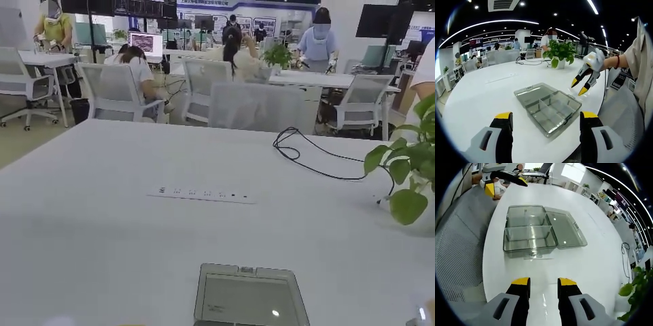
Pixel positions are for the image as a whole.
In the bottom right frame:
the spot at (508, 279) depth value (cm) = 13.8
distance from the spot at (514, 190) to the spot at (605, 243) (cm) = 68.8
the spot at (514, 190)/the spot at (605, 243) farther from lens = spot at (514, 190)
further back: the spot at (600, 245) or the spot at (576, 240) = spot at (600, 245)
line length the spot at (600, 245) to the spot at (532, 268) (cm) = 32.8
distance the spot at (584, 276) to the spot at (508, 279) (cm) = 21.1
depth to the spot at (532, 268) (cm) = 16.5
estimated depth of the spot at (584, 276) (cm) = 18.2
